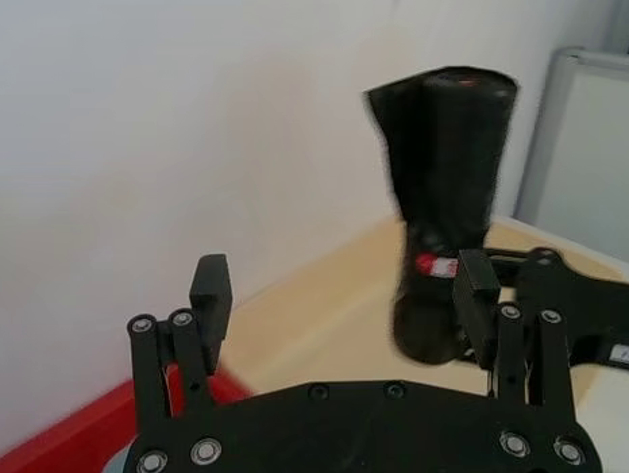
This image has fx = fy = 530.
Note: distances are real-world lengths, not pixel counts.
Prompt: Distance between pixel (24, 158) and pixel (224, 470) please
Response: roughly 24.2cm

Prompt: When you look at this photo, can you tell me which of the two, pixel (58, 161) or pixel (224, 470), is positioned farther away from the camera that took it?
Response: That's pixel (58, 161).

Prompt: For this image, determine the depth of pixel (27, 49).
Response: It's 26.2cm away.

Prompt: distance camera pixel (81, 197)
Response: The depth is 31.3cm.

